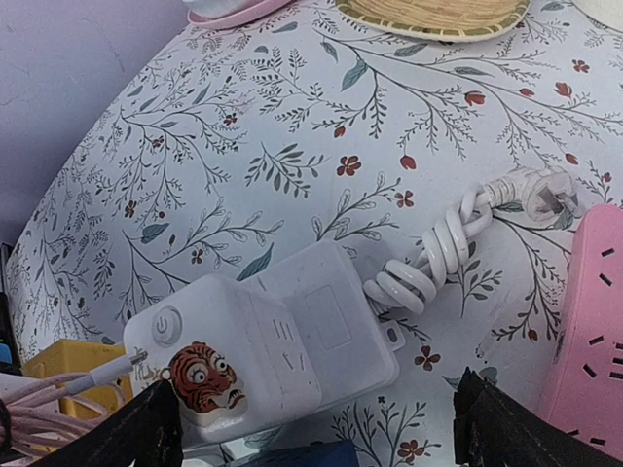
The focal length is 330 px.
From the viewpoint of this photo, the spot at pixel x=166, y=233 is 25 centimeters away.
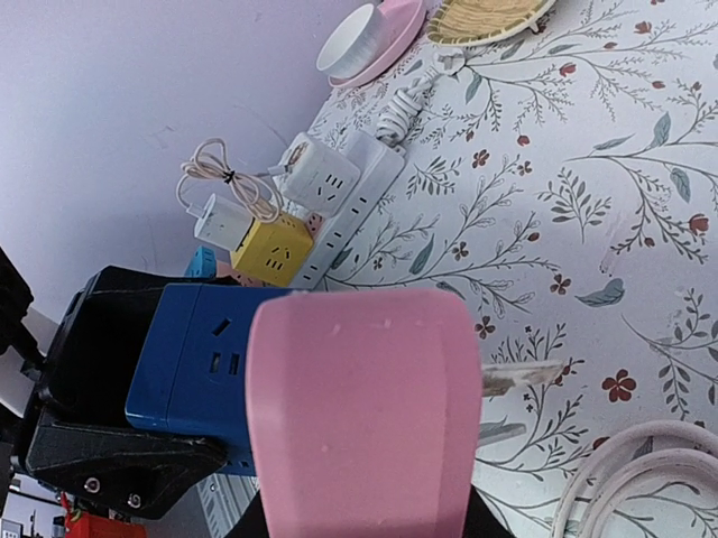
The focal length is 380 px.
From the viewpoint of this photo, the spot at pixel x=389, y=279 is 31 centimeters away.
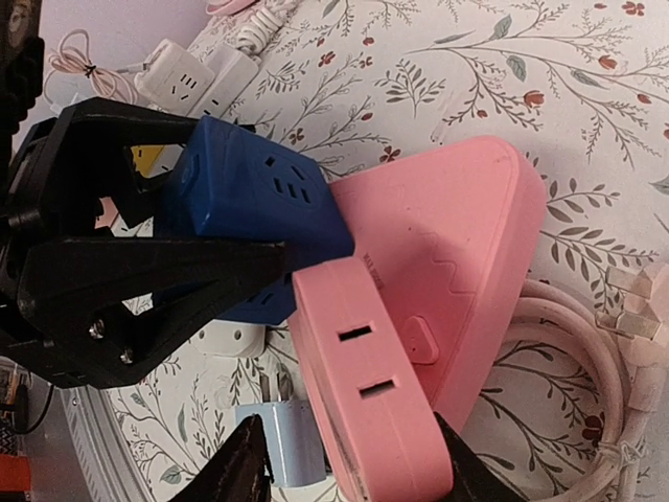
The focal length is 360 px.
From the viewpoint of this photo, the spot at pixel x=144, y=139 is 13 centimeters away.
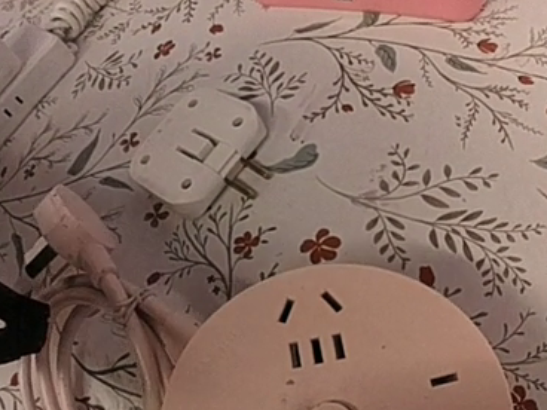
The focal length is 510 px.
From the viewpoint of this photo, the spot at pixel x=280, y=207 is 24 centimeters away.
